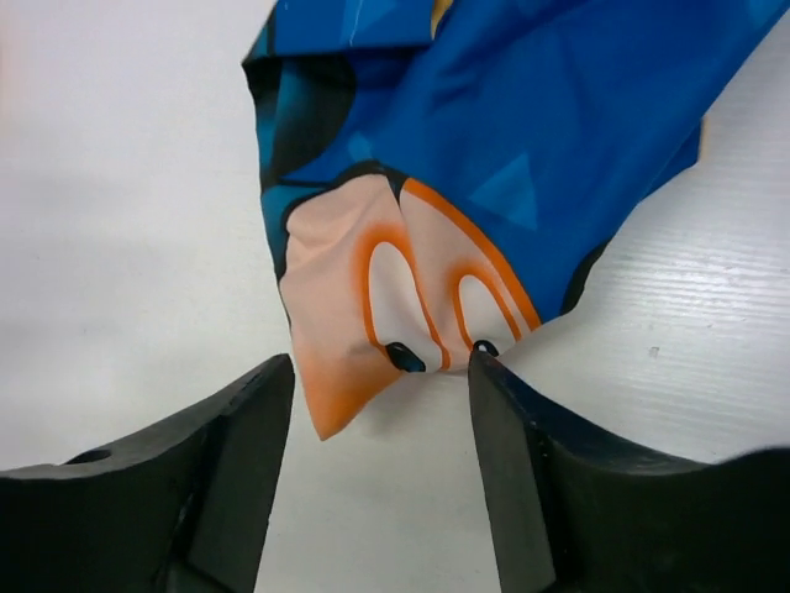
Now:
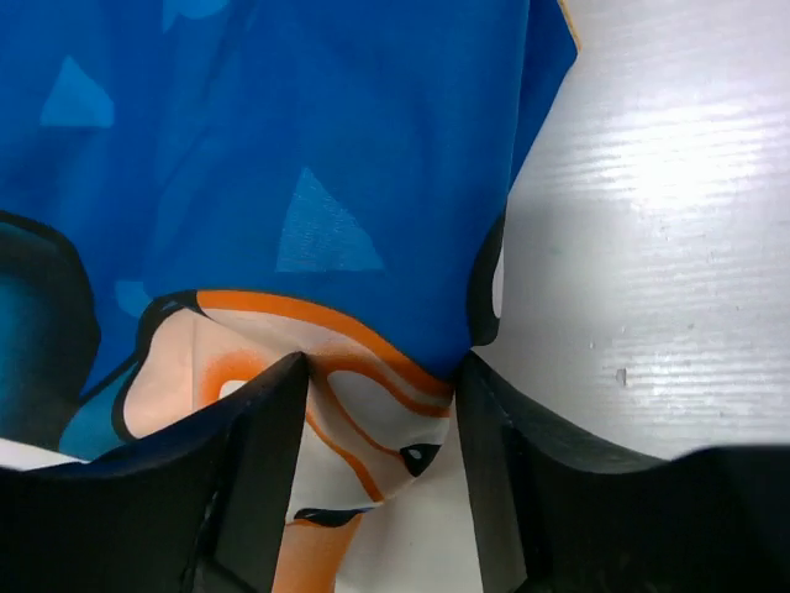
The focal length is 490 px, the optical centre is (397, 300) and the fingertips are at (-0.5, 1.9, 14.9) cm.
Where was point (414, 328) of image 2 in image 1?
[536, 273]
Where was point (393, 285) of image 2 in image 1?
[536, 243]
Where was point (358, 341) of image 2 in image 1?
[493, 265]
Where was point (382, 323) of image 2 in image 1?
[517, 261]
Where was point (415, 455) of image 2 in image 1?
[482, 349]
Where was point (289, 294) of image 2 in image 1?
[467, 215]
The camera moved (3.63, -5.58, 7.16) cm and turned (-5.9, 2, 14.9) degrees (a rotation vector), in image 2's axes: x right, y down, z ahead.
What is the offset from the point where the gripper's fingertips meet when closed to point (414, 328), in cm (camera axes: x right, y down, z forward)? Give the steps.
Same point in image 1: (536, 273)
Lens distortion: small
Corrected for the turn = (536, 273) rotated by (5.9, -2, -14.9) degrees = (502, 190)
Disparity in y = 190 - 328 = -138 px
Pixels from centre = 190 - 300 = -110 px
Depth = (focal length * move down - pixels from centre * move ahead) / disparity = (490 * (-5.58) - (-110) * 7.16) / (-138) = (-2734.2 - (-787.6)) / (-138) = -1946.6 / (-138) = 14.1 cm
Right of the camera = (x - centre x) * depth / focal length = (414 - 397) * 14.1 / 490 = 0.5 cm
Down from the camera = (y - centre y) * depth / focal length = (328 - 300) * 14.1 / 490 = 0.8 cm
From the fingertips = (right, down, depth) - fingertips = (0.5, 0.8, 14.1) - (-0.5, 1.9, 14.9) = (1.0, -1.1, -0.8) cm
Between the fingers? maybe
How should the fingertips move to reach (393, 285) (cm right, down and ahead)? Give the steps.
Same point in image 1: (536, 243)
Lens distortion: small
Corrected for the turn = (536, 243) rotated by (5.9, -2, -14.9) degrees = (495, 160)
Disparity in y = 160 - 285 = -125 px
Pixels from centre = 160 - 300 = -140 px
Depth = (focal length * move down - pixels from centre * move ahead) / disparity = (490 * (-5.58) - (-140) * 7.16) / (-125) = (-2734.2 - (-1002.4)) / (-125) = -1731.8 / (-125) = 13.9 cm
Right of the camera = (x - centre x) * depth / focal length = (393 - 397) * 13.9 / 490 = -0.1 cm
Down from the camera = (y - centre y) * depth / focal length = (285 - 300) * 13.9 / 490 = -0.4 cm
From the fingertips = (right, down, depth) - fingertips = (-0.1, -0.4, 13.9) - (-0.5, 1.9, 14.9) = (0.4, -2.3, -1.0) cm
Between the fingers? no
